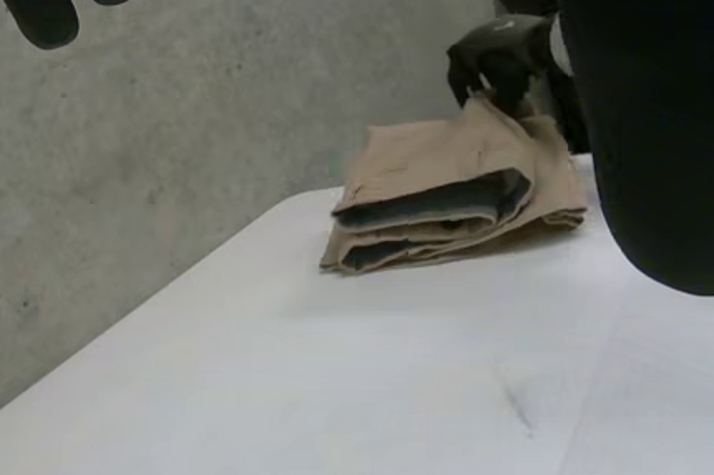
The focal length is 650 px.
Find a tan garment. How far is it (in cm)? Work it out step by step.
Position in the image: (437, 190)
Opposite edges: (335, 214), (567, 152)
Apparent size = sqrt((567 - 335)**2 + (214 - 152)**2) = 240 px
Real size ~ 22.8 cm
Distance = focal length * real size / apparent size = 650 * 22.8 / 240 = 61.8 cm
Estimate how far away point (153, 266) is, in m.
0.81
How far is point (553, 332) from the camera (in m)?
0.44
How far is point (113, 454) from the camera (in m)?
0.49
